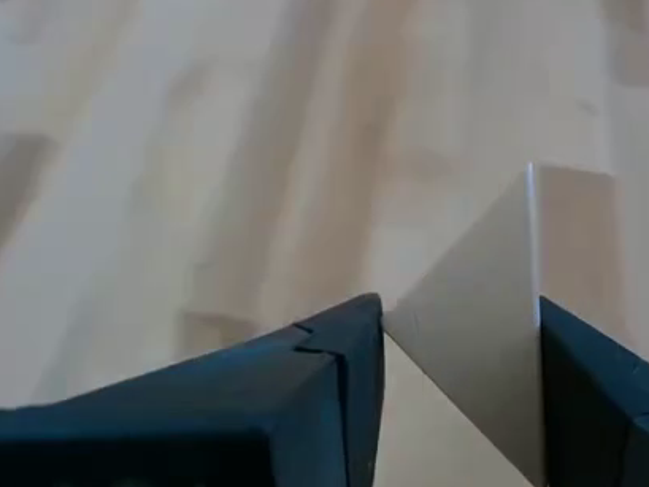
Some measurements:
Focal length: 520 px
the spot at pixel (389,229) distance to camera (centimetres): 27.1
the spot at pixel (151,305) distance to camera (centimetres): 25.9
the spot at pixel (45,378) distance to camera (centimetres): 24.6
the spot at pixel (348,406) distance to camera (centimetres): 7.1
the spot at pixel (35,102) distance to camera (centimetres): 31.8
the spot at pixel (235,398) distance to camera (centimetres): 5.2
